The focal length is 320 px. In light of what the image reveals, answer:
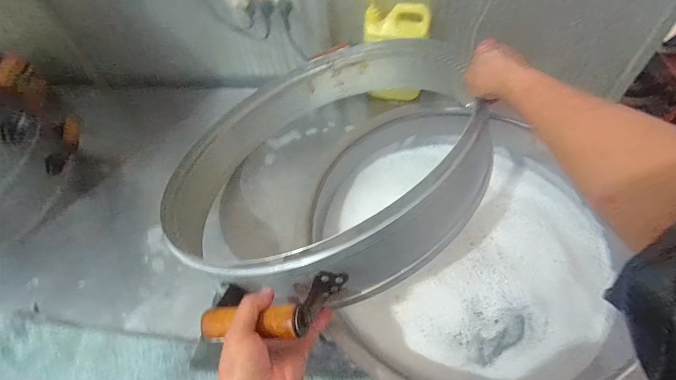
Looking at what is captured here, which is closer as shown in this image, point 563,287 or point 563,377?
point 563,377

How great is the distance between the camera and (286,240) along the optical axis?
0.67 meters

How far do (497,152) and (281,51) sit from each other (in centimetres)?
59.1

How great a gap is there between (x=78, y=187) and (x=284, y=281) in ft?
2.30

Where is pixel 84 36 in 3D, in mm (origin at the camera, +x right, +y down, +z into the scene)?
(-758, -457, 969)

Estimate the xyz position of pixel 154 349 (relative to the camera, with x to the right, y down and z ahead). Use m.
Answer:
(-0.295, 0.257, 0.522)

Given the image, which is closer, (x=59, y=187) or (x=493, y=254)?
(x=493, y=254)

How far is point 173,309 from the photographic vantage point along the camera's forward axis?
1.853ft

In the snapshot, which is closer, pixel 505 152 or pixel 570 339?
pixel 570 339

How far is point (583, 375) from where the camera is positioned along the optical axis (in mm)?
400

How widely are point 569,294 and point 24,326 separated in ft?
2.88

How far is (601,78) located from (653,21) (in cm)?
13.3

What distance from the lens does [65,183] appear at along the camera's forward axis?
0.77 metres

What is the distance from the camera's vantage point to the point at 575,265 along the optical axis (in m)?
0.48

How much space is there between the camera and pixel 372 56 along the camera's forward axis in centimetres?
69.8

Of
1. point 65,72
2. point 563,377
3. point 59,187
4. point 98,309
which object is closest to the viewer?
point 563,377

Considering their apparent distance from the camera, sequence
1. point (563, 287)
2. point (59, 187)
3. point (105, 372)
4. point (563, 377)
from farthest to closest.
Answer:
point (59, 187) > point (105, 372) > point (563, 287) > point (563, 377)

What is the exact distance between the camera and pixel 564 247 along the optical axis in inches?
19.45

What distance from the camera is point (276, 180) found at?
0.74 meters

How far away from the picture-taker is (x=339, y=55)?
2.385 feet

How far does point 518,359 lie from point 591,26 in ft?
2.32

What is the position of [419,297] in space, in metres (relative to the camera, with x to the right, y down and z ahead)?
(0.117, 0.156, 0.469)

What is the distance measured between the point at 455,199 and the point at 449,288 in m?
0.15
